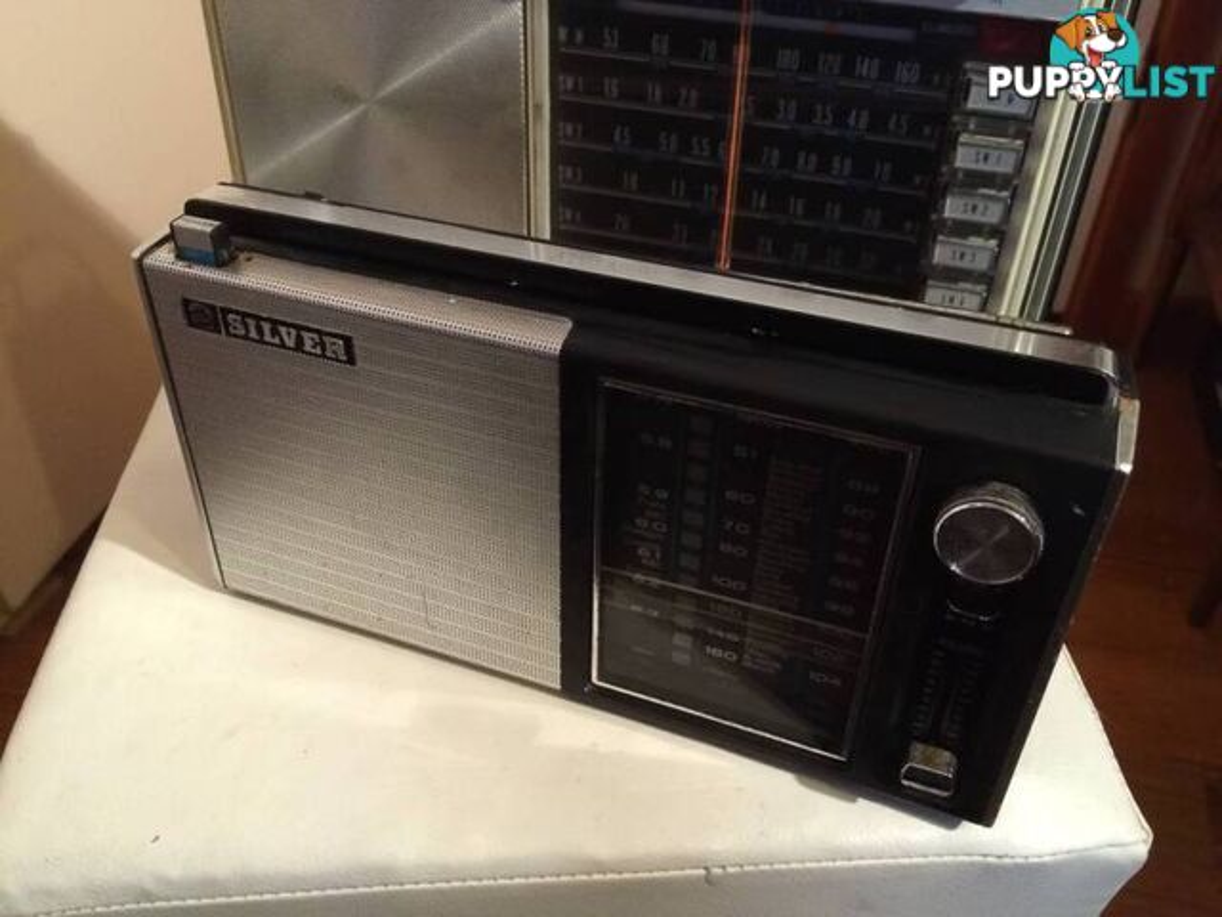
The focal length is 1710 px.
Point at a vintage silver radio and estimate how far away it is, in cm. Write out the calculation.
Position in the image: (650, 476)
Endpoints: (161, 346), (1077, 591)
Size in pixels = √((1077 − 161)² + (591 − 346)²) = 948 px
Real size ≈ 23.5 cm
Depth = focal length × real size / size in pixels = 1710 × 23.5 / 948 = 42.4 cm
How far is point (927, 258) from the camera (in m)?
0.454
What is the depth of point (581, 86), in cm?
46.5
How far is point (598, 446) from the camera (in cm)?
42.0
